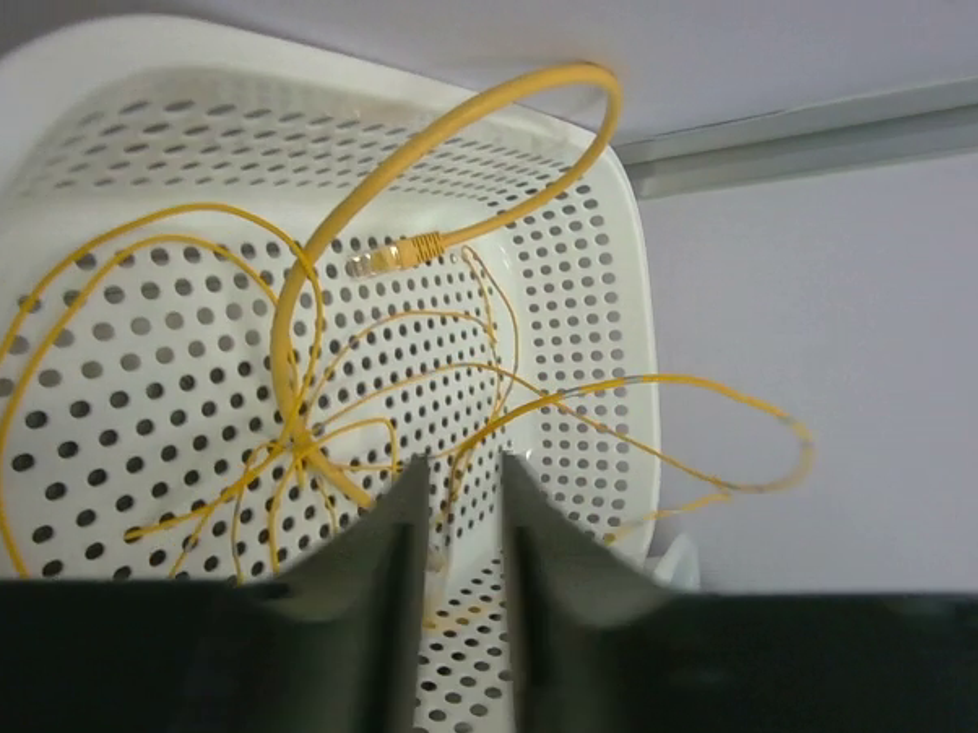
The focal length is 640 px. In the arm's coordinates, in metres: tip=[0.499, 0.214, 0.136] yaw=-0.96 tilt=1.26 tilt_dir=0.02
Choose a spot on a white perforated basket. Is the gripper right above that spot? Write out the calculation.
White perforated basket: at (116, 121)
Spot straight below the gripper: (163, 456)
Gap right in the picture ≈ -0.050 m
Gap up in the picture ≈ 0.079 m
Picture right, in the arm's axes = (cos(yaw), sin(yaw)) = (cos(-0.96), sin(-0.96)) = (0.574, -0.819)
Picture up, in the arm's axes = (-sin(yaw), cos(yaw)) = (0.819, 0.574)
Move = gap right × picture right + gap up × picture up = -0.050 × (0.574, -0.819) + 0.079 × (0.819, 0.574) = (0.036, 0.086) m
Target = tip + move = (0.499, 0.214) + (0.036, 0.086) = (0.535, 0.300) m
Distance to move = √(0.036² + 0.086²) = 0.093 m
Lined up (within 0.02 m)? 0.093 ≥ 0.02, so no
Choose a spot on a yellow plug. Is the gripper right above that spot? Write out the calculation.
Yellow plug: at (416, 251)
Spot straight below the gripper: (163, 456)
Gap right in the picture ≈ 0.102 m
Gap up in the picture ≈ 0.086 m
Picture right, in the arm's axes = (cos(yaw), sin(yaw)) = (cos(-0.96), sin(-0.96)) = (0.574, -0.819)
Picture up, in the arm's axes = (-sin(yaw), cos(yaw)) = (0.819, 0.574)
Move = gap right × picture right + gap up × picture up = 0.102 × (0.574, -0.819) + 0.086 × (0.819, 0.574) = (0.129, -0.034) m
Target = tip + move = (0.499, 0.214) + (0.129, -0.034) = (0.628, 0.180) m
Distance to move = √(0.129² + (-0.034)²) = 0.133 m
Lined up (within 0.02 m)? 0.133 ≥ 0.02, so no
